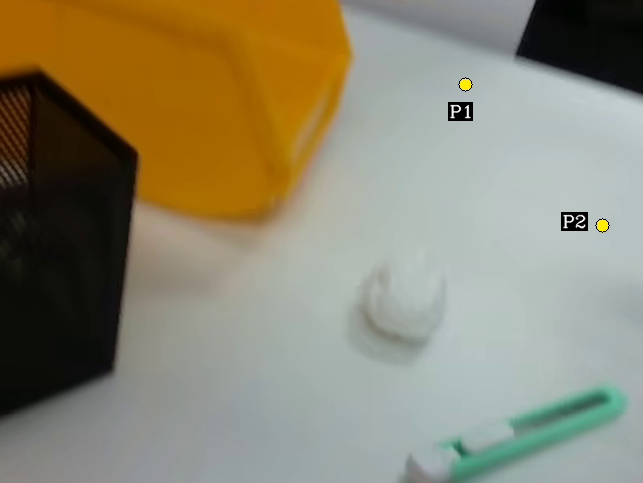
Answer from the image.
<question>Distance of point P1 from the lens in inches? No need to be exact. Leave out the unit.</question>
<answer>29</answer>
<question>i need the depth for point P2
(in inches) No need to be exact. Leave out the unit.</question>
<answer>24</answer>
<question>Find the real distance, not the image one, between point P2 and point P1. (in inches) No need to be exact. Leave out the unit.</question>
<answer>7</answer>
